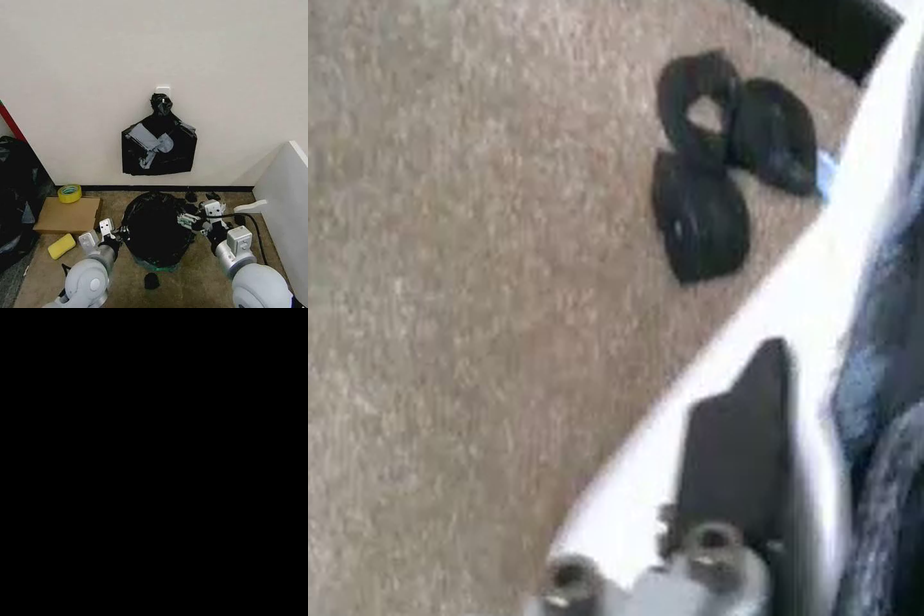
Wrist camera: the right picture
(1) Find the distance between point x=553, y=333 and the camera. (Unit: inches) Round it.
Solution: Close to 15 in.
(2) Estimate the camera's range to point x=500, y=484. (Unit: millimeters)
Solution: Roughly 355 mm.
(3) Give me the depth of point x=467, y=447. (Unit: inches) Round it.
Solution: Point x=467, y=447 sits about 14 in away.
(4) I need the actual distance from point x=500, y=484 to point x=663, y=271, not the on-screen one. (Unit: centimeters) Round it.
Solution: Roughly 13 cm in a straight line.
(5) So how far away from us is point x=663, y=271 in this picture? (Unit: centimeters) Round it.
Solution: That's 41 cm.
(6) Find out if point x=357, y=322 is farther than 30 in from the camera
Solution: No.
